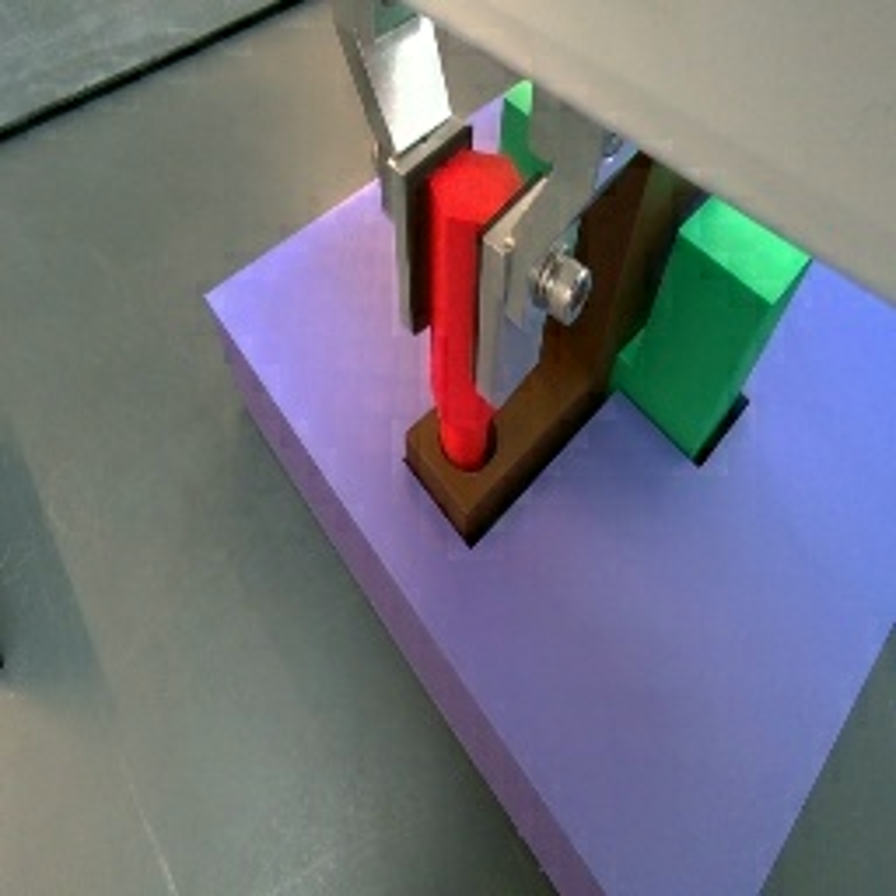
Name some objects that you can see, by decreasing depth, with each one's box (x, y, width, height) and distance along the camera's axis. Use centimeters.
- green block: [500, 80, 50, 102], 18.4 cm
- purple board: [210, 186, 686, 710], 15.8 cm
- green block: [612, 200, 196, 258], 15.0 cm
- brown block: [406, 154, 294, 392], 15.0 cm

